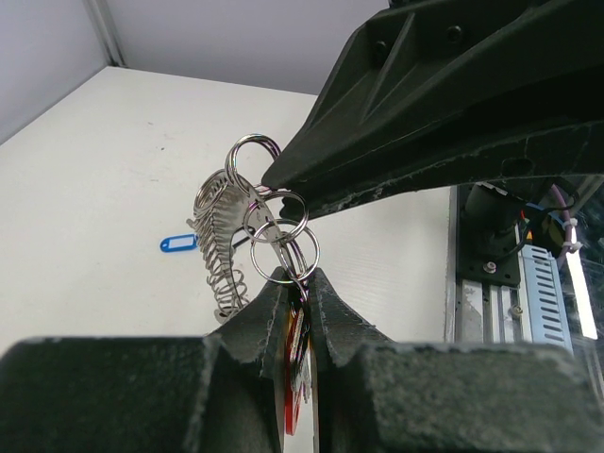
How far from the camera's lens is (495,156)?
0.120m

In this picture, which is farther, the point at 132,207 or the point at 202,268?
the point at 132,207

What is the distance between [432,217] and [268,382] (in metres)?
0.457

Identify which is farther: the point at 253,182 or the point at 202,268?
the point at 253,182

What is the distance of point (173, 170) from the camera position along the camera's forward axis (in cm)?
55.1

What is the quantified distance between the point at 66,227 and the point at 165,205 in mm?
128

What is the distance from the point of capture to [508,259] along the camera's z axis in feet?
1.426

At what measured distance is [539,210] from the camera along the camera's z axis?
49.2 cm

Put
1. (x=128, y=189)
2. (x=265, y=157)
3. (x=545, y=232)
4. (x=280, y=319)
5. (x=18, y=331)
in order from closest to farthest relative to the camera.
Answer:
(x=280, y=319)
(x=18, y=331)
(x=545, y=232)
(x=128, y=189)
(x=265, y=157)

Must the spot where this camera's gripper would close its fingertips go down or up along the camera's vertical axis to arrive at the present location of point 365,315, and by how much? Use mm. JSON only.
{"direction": "down", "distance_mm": 73}

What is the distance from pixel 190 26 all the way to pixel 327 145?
0.735 m

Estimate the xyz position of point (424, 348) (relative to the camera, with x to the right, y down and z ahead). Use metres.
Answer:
(0.011, 0.011, 0.034)

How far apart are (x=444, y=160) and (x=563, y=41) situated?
43mm

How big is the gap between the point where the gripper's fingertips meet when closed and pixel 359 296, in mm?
274

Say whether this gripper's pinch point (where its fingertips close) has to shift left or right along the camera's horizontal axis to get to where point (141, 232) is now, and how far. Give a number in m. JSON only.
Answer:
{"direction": "left", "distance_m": 0.206}

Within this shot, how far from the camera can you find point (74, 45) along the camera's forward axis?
2.362 feet

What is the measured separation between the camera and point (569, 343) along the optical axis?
1.233 ft

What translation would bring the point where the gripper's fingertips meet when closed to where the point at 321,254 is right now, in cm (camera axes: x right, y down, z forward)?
(2.3, 1.1, 29.8)

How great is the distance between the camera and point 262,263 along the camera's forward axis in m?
0.439

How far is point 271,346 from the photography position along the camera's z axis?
77 millimetres

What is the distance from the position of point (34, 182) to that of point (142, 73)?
13.23 inches

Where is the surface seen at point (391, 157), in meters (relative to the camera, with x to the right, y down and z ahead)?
(0.030, -0.024, 0.123)

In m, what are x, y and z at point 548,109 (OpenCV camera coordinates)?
(0.074, -0.036, 0.110)

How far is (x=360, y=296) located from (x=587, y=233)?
12.48 inches

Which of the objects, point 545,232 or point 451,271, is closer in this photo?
point 451,271

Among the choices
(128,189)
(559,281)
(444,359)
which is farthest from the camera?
(128,189)

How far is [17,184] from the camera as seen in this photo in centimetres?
53.2
